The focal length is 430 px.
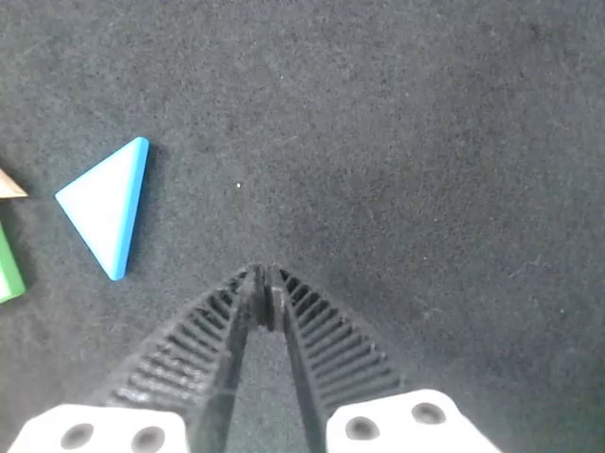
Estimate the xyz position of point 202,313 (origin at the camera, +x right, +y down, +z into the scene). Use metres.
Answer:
(-0.023, 0.023, 0.105)

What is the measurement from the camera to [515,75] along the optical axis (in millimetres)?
139

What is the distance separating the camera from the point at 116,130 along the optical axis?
0.15 metres

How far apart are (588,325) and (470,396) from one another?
4.4 cm

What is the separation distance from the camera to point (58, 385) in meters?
0.15

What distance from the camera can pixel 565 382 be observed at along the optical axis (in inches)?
5.38

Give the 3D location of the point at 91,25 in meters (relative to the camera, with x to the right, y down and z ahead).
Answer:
(-0.072, -0.068, 0.150)

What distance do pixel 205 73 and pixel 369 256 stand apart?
3.27 inches

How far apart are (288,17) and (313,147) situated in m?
0.04

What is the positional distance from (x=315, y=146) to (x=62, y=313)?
0.10 meters

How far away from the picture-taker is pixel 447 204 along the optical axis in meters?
0.14

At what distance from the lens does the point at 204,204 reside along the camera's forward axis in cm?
14.6

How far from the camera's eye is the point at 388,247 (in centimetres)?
14.1

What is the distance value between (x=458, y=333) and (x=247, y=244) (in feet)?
0.24

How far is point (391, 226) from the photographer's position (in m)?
0.14

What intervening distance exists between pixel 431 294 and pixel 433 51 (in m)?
0.08

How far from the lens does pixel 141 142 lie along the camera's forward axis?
0.14 meters

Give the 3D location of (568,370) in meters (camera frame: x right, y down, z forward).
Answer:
(0.086, 0.048, 0.137)
